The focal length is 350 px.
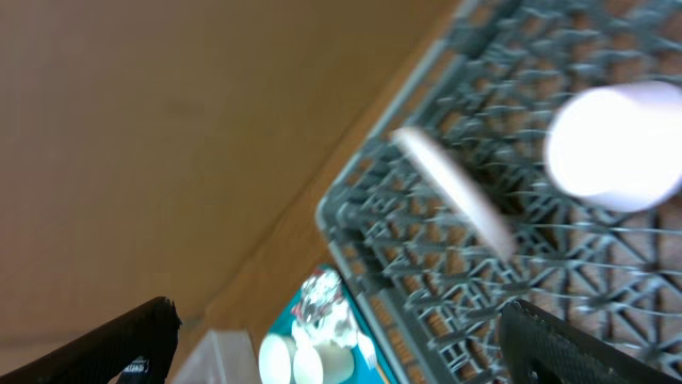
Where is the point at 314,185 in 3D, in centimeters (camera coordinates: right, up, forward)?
(-5.1, 1.2, 75.4)

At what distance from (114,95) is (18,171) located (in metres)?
0.196

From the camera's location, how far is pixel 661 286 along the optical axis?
31.8cm

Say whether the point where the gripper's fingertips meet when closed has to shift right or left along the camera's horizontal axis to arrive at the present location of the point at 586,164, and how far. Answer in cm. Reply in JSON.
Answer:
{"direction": "right", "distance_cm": 20.4}

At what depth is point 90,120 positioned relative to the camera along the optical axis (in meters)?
0.487

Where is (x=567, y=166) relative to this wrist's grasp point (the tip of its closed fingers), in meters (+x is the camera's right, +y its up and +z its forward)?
(0.197, 0.055, 0.200)

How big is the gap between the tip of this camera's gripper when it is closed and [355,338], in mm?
537

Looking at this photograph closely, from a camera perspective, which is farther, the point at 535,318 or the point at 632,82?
the point at 632,82

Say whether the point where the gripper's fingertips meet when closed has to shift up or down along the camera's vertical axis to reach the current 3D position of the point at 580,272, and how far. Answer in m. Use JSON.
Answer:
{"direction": "down", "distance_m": 0.053}

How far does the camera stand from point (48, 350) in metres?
0.902

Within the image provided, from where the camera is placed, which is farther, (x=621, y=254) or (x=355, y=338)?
(x=355, y=338)

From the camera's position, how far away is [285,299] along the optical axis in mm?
776

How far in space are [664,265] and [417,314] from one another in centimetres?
28.4

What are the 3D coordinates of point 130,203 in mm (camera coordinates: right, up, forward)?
(-381, -24, 631)

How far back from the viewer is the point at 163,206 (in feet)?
2.186

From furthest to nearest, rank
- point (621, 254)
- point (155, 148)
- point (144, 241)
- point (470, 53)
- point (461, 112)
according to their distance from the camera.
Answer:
point (144, 241)
point (155, 148)
point (461, 112)
point (470, 53)
point (621, 254)

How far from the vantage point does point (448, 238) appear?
1.610ft

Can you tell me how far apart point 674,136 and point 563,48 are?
20.6 centimetres

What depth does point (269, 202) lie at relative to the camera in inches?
30.58

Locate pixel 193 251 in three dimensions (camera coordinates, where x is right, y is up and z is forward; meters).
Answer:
(-0.342, -0.143, 0.814)

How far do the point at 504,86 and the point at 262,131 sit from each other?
0.391 metres

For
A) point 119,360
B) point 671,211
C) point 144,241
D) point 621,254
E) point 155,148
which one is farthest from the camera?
point 144,241

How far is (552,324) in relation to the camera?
0.075m

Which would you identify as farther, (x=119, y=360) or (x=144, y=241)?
(x=144, y=241)

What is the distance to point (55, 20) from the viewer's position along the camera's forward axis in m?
0.387

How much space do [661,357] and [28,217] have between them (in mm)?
857

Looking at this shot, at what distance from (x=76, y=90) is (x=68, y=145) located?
9.9cm
